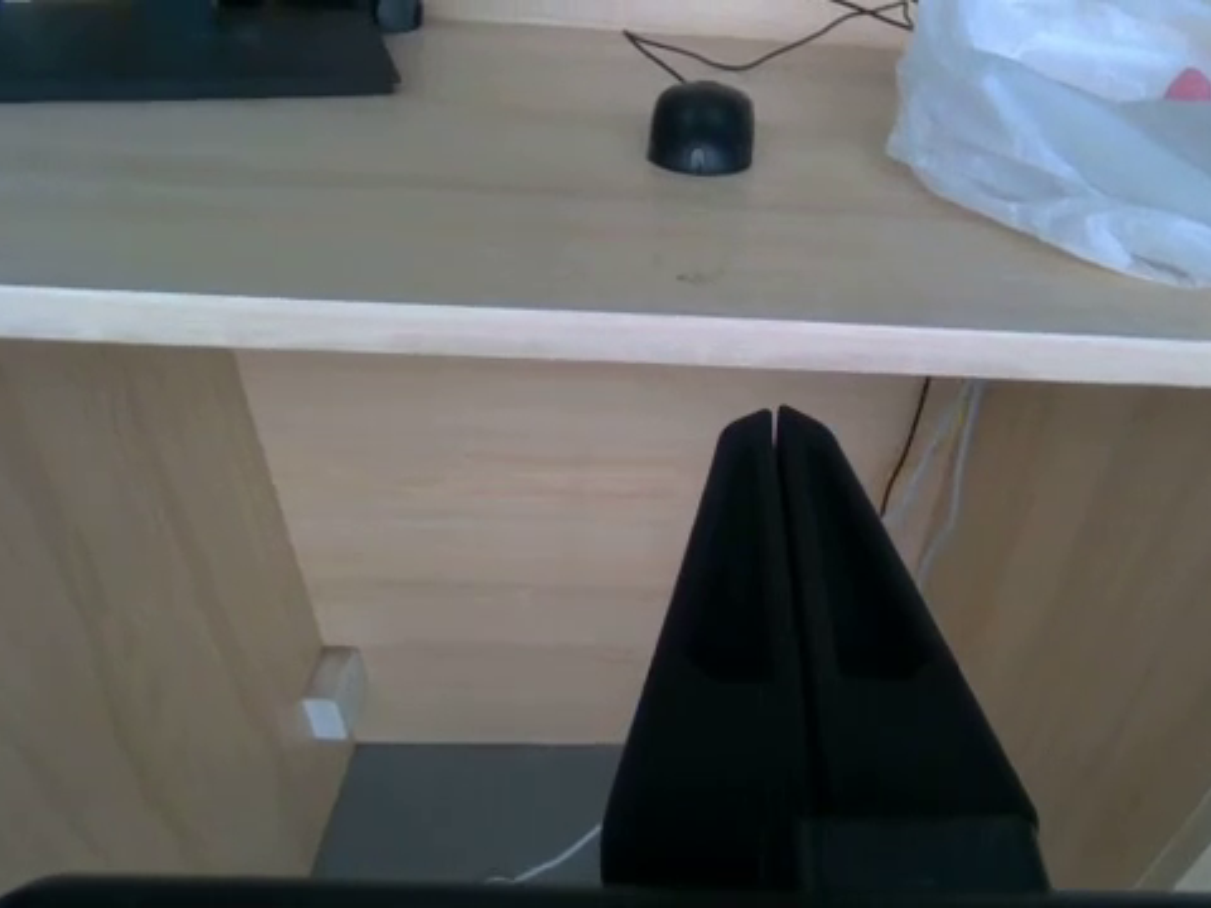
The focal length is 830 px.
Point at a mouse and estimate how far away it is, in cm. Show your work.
Pixel: (702, 127)
Endpoints: (652, 128), (753, 128)
Span in pixels = 753 - 652 = 101 px
Real span ≈ 4.8 cm
Distance from the camera = focal length · real span / span in pixels = 830 · 4.8 / 101 = 39.4 cm
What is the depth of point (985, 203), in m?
0.34
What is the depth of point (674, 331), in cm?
26.1
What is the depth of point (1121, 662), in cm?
58.5
